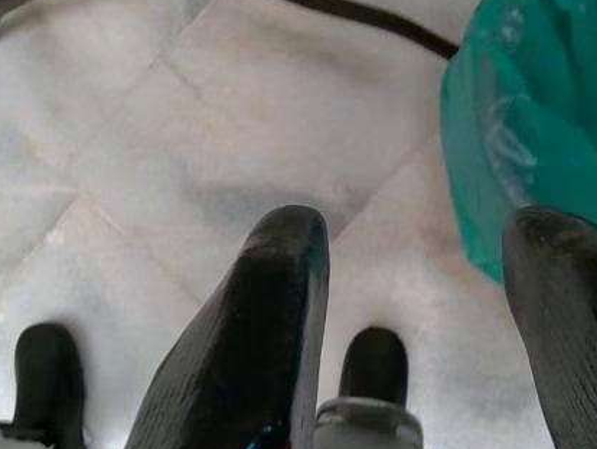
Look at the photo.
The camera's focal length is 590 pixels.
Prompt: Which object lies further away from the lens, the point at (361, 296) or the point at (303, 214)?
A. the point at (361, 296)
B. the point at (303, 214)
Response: A

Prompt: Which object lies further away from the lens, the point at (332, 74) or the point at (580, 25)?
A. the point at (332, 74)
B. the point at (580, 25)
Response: A

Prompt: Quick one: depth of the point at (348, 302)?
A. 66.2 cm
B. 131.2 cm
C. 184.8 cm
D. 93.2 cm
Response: A

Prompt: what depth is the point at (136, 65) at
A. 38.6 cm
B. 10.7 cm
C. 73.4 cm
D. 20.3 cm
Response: C

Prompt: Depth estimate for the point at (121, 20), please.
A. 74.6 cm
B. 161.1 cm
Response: A

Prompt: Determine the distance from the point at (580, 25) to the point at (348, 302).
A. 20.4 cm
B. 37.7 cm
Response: B

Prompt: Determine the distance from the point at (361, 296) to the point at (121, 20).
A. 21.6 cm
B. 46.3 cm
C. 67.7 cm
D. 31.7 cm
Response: B

